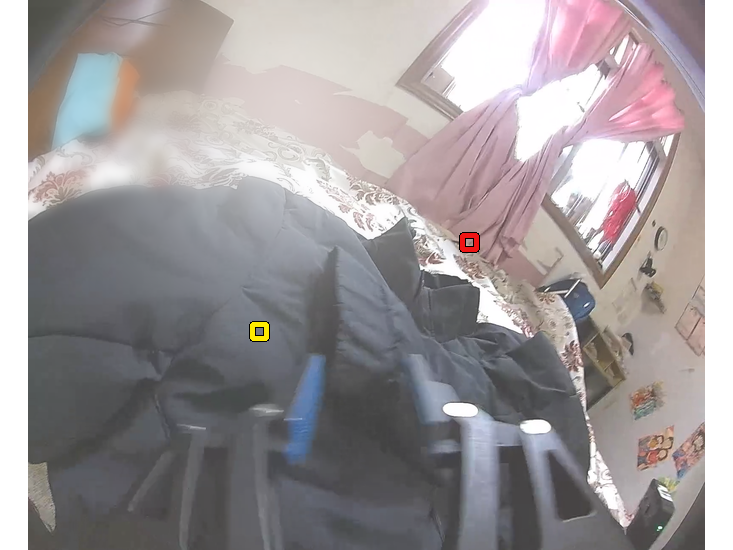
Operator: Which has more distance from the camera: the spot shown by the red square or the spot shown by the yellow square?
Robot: The spot shown by the red square.
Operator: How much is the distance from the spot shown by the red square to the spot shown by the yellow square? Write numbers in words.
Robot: One thousand one hundred ninety-one millimetres.
